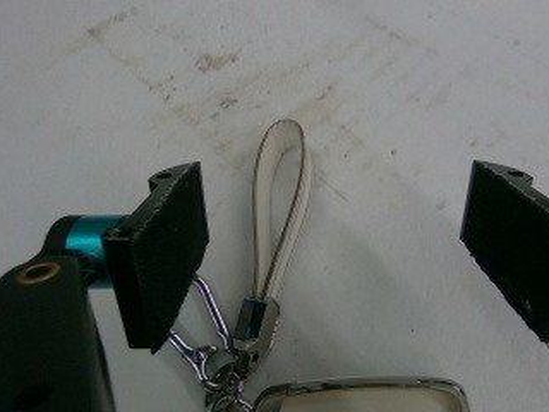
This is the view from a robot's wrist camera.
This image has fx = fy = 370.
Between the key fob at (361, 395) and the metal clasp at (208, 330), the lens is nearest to the key fob.
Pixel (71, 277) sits 6.9 centimeters from the camera.
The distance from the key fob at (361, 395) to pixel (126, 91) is 17.2 centimeters.
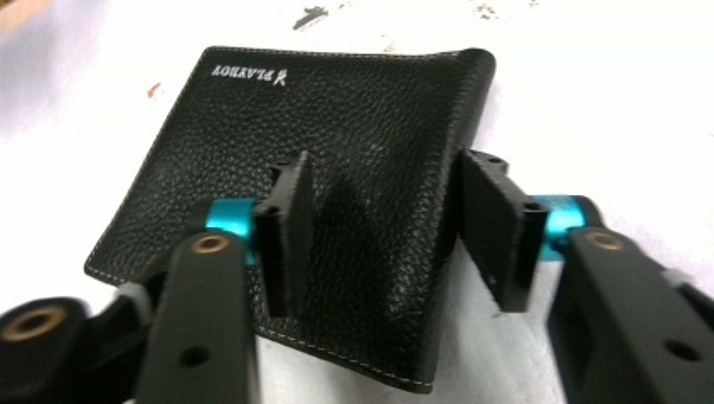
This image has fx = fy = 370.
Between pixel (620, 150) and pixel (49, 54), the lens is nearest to pixel (620, 150).
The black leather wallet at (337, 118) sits 11.4 centimeters from the camera.
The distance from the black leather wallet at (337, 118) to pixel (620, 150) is 8.2 centimeters.
